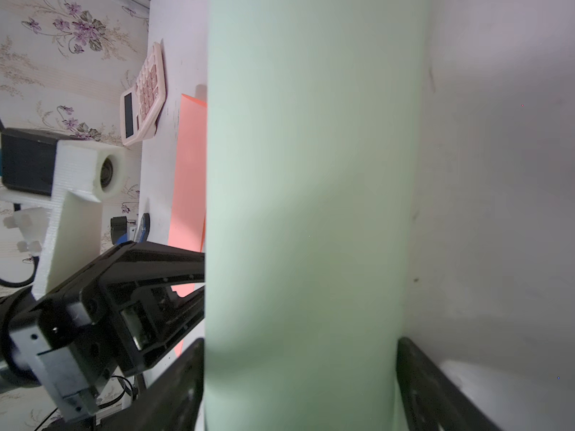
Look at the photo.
Of the spot at pixel (x=80, y=227) and the spot at pixel (x=408, y=388), the camera is closer to the spot at pixel (x=408, y=388).
Comparing the spot at pixel (x=145, y=342) and the spot at pixel (x=507, y=338), the smaller distance from the camera belongs to the spot at pixel (x=507, y=338).
Of the spot at pixel (x=165, y=192) and the spot at pixel (x=234, y=114), the one farther from the camera is the spot at pixel (x=165, y=192).
Measured from the camera, the spot at pixel (x=498, y=223) is 7.1 cm away.
The 3D distance between the spot at pixel (x=408, y=388) and the spot at pixel (x=507, y=338) comes to 3.5 cm.
As the crow flies, the spot at pixel (x=498, y=223) to the spot at pixel (x=165, y=192) is 39.8 cm.
